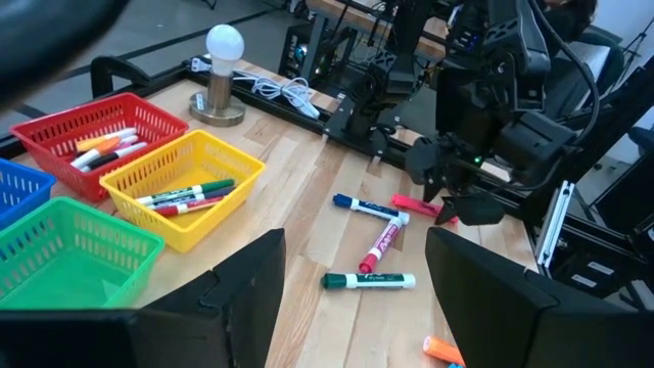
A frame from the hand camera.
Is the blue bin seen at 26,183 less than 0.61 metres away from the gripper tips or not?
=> yes
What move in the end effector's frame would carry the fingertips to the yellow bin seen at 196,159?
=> left by 0.196 metres, down by 0.066 metres and forward by 0.348 metres
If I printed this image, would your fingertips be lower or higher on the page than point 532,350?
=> higher
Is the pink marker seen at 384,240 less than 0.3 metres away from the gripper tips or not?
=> no
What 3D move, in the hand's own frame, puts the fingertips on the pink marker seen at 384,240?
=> right by 0.065 metres, down by 0.168 metres and forward by 0.305 metres
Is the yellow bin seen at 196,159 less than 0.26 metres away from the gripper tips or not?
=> no
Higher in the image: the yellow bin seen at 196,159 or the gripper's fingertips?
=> the yellow bin seen at 196,159
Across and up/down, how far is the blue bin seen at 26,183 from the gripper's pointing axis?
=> left by 0.309 metres and down by 0.051 metres
